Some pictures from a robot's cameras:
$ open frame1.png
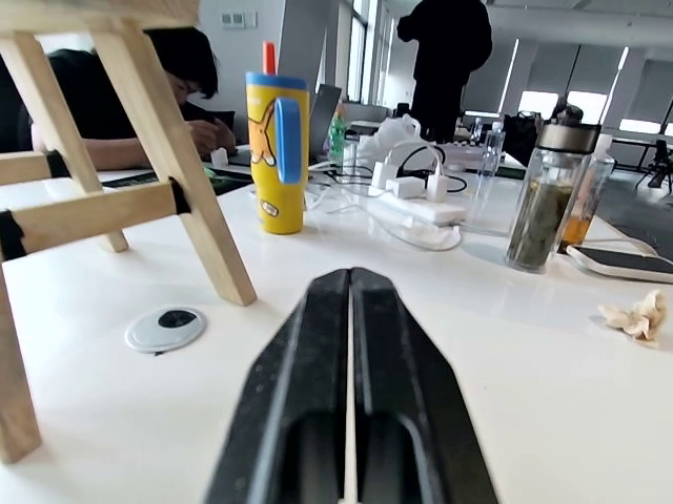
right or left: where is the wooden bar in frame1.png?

left

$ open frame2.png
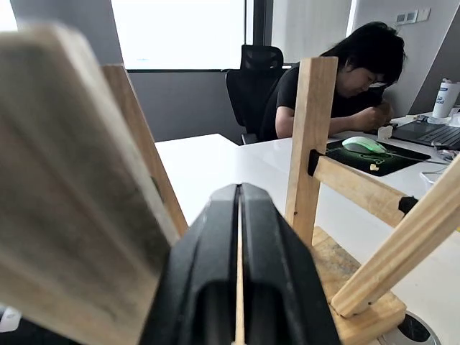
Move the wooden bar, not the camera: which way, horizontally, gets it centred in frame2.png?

left

